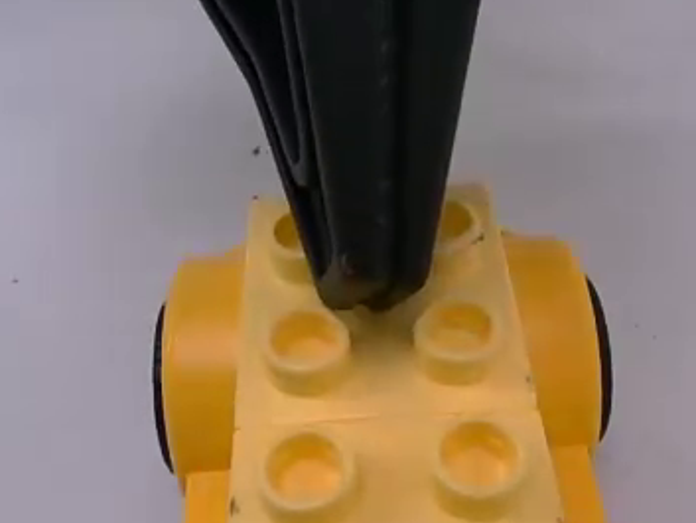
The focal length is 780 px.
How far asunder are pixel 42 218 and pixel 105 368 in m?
0.046

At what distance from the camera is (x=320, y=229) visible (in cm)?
8.3

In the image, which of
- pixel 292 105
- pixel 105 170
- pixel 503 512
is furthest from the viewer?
pixel 105 170

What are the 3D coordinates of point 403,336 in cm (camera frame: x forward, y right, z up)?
(8.2, 0.6, -0.8)

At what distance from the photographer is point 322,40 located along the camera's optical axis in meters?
0.073

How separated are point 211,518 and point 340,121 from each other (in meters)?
0.048

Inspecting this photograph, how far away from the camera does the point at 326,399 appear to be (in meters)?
0.079

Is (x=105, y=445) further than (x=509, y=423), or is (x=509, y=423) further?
(x=105, y=445)

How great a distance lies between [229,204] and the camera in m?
0.167

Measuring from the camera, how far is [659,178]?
6.44 inches

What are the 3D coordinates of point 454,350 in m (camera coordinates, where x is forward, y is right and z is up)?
(0.081, 0.011, -0.009)

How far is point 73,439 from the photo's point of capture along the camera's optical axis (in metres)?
0.128

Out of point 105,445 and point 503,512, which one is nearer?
point 503,512

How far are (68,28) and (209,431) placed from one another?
163 mm

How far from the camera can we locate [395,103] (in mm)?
75

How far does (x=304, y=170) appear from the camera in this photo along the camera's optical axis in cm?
8.3

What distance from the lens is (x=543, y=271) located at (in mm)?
100

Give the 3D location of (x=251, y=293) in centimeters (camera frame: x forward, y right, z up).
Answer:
(8.9, -1.1, -0.4)

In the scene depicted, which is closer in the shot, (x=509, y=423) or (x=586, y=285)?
(x=509, y=423)

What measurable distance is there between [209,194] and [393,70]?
10.1cm

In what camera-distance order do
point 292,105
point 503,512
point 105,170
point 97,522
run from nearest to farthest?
point 503,512 → point 292,105 → point 97,522 → point 105,170

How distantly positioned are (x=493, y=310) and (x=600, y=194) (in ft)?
0.294
